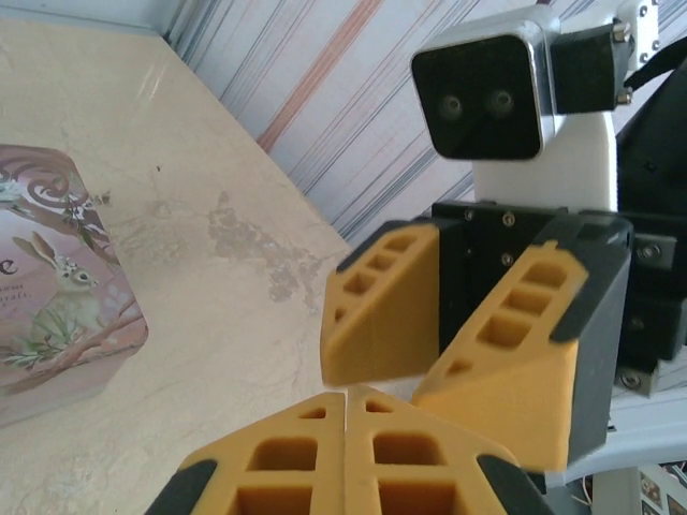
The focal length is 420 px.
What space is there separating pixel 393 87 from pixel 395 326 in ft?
1.924

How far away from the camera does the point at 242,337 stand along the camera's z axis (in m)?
0.442

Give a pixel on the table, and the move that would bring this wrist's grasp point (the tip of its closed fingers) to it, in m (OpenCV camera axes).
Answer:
(247, 322), offset (-0.101, 0.040, 0.365)

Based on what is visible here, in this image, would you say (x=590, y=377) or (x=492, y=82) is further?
(x=492, y=82)

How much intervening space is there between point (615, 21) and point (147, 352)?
382 millimetres

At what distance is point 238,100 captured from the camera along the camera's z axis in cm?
76.1

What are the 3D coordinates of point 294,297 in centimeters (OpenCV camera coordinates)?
(-5.6, 5.4, 53.1)

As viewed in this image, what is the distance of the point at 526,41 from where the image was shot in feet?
0.385

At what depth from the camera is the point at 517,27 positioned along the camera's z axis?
0.388 feet

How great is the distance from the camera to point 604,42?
116mm

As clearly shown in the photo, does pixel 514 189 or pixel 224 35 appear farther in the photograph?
pixel 224 35

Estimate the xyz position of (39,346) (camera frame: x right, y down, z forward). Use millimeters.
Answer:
(-173, 52, 238)

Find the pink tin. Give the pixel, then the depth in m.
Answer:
(54, 311), 0.254 m

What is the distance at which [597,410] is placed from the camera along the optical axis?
0.109 meters

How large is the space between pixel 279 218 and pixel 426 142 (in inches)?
10.27

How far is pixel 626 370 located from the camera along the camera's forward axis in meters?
0.139

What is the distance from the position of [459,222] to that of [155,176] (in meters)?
0.440

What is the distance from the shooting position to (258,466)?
7.0 centimetres

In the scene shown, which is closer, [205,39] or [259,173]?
[259,173]
